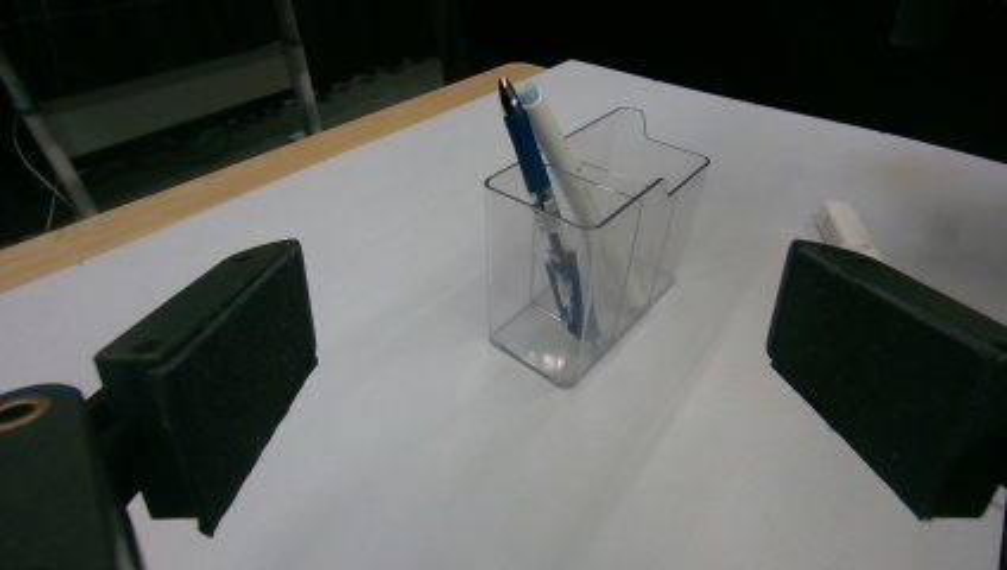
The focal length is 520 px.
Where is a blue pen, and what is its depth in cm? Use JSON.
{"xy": [561, 267], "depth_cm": 22.9}
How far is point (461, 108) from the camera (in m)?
0.568
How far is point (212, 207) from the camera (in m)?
0.410
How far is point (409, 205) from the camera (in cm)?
41.5
